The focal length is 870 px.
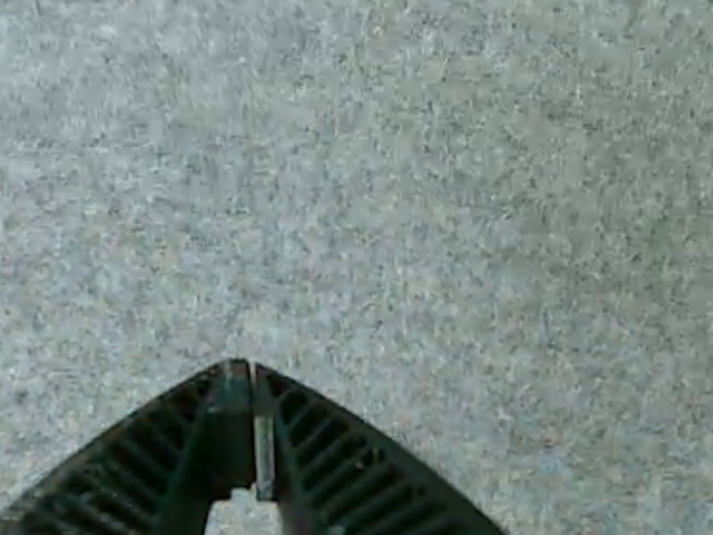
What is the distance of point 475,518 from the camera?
0.10 m

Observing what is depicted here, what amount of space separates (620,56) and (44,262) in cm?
19.7

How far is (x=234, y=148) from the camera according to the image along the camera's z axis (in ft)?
0.89

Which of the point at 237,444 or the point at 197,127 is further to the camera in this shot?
the point at 197,127

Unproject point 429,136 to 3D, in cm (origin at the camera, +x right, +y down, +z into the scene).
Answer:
(2.3, -4.2, 28.1)

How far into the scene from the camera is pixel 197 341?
0.877 feet

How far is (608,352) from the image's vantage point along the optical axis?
287mm

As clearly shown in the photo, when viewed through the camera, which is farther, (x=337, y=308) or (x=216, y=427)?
(x=337, y=308)

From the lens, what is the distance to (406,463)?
107 millimetres

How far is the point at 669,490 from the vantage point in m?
0.29

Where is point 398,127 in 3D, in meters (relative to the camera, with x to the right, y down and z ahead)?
(0.013, -0.045, 0.280)

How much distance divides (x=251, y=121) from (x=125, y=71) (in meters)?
0.04

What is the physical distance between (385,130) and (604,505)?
5.38 inches

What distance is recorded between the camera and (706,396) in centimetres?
28.9

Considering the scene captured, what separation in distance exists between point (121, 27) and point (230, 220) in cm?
7.0

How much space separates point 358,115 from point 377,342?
0.07m

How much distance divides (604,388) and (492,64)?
0.11 metres

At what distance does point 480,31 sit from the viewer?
284mm

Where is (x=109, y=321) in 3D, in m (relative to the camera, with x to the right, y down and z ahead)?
(-0.076, 0.017, 0.264)

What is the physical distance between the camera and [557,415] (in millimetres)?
284
